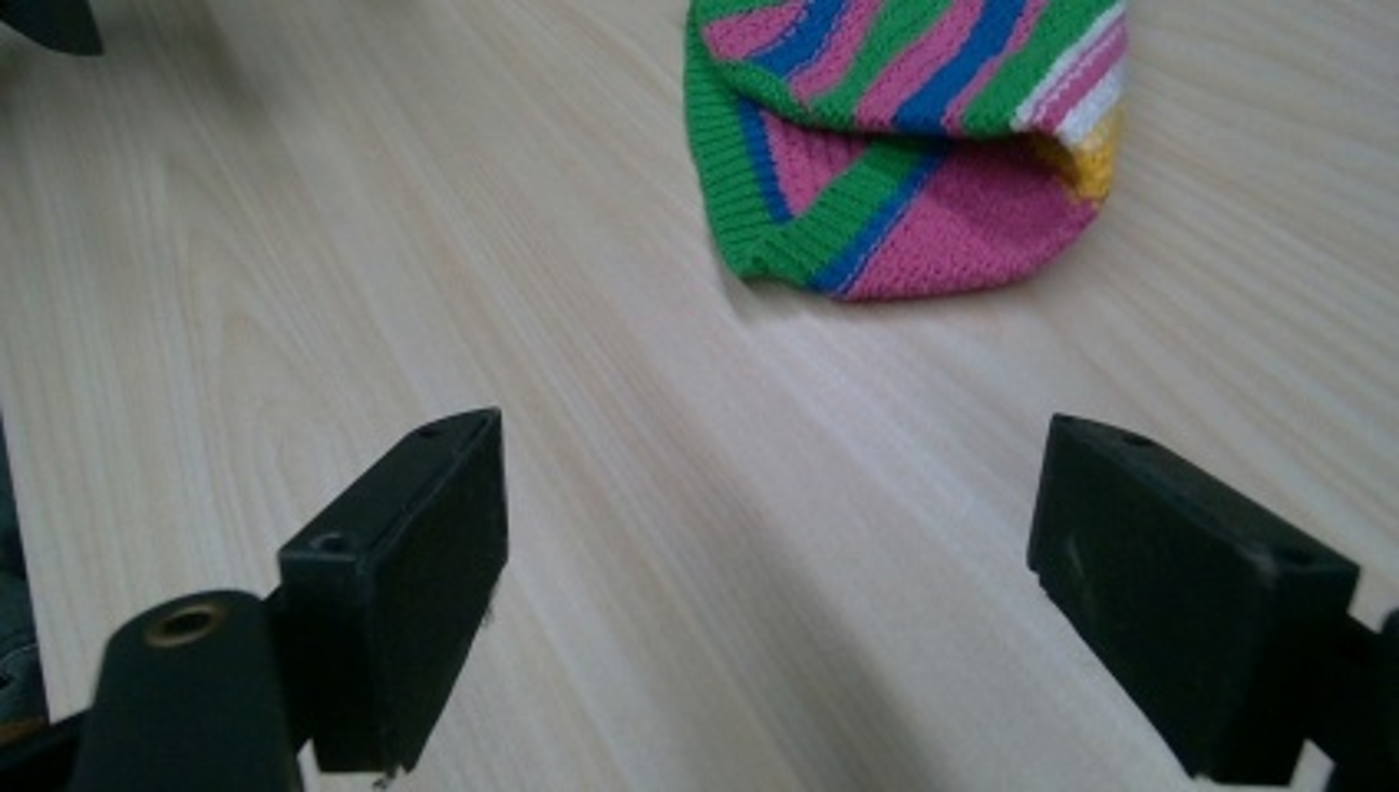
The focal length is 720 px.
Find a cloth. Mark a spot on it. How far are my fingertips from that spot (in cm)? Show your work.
Where the fingertips would meet: pixel (754, 450), depth ≈ 11.2 cm
Cloth: pixel (925, 140), depth ≈ 20.2 cm
Forward = object depth − fingertip depth = 20.2 − 11.2 = 9.0 cm
Right of the fingertips ≈ 5.6 cm
Down from the fingertips ≈ -8.1 cm
Distance = √(forward² + right² + down²) = √(9.0² + 5.6² + (-8.1)²) = 13.3 cm
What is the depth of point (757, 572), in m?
0.16
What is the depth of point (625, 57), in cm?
25.2
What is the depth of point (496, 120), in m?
0.25
